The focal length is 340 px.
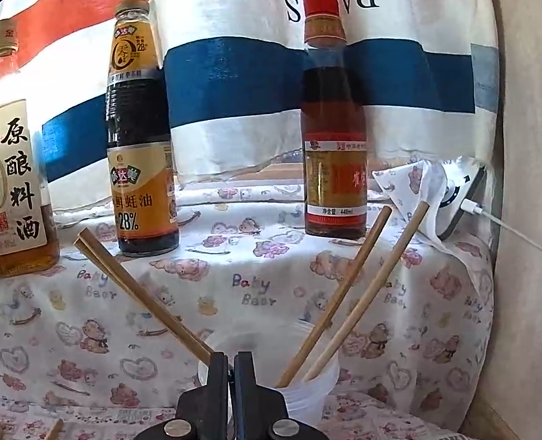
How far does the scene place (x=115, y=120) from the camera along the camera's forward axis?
26.1 cm

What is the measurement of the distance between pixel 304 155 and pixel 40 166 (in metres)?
0.251

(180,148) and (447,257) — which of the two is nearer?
(180,148)

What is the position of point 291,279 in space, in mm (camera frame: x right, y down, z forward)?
(18, 49, 273)

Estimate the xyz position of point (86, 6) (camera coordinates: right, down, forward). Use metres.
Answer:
(-0.173, -0.228, 0.252)

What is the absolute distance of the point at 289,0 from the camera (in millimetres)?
303

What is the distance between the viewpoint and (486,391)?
0.276 metres

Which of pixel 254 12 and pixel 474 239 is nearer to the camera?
pixel 254 12

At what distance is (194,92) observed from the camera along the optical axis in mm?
236

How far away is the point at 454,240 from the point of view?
311 mm

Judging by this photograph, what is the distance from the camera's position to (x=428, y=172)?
0.317 metres

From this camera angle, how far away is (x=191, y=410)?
8.1cm

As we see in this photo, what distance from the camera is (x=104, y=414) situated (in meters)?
0.259

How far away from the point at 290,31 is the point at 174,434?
0.345 metres

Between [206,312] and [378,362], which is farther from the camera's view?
[378,362]

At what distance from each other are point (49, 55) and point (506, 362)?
1.823ft

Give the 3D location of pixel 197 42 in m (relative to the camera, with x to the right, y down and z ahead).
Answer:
(-0.051, -0.137, 0.225)

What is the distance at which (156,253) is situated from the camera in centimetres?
28.9

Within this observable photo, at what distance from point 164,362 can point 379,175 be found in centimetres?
31.3

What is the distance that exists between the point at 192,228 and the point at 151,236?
0.074 metres

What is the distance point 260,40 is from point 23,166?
0.231 meters
